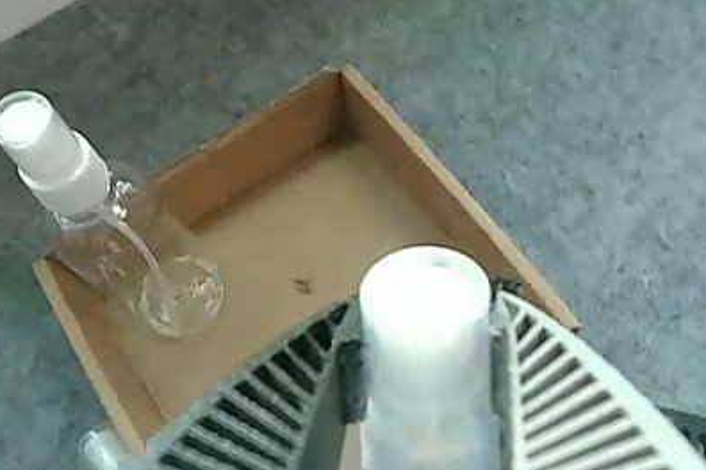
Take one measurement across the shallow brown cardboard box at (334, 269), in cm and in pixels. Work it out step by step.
True size ≈ 15.2 cm
Opposite edges: (110, 414), (462, 187)
Size in pixels = √((462 − 110)² + (414 − 187)²) = 419 px
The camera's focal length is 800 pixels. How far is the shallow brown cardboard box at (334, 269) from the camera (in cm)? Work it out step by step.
Distance = focal length × true size ÷ size in pixels = 800 × 15.2 ÷ 419 = 29.0 cm
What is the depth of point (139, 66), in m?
0.414
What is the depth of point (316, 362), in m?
0.119
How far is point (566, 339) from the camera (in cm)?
11.5
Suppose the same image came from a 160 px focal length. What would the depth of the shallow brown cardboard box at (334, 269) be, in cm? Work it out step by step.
Distance = focal length × true size ÷ size in pixels = 160 × 15.2 ÷ 419 = 5.8 cm
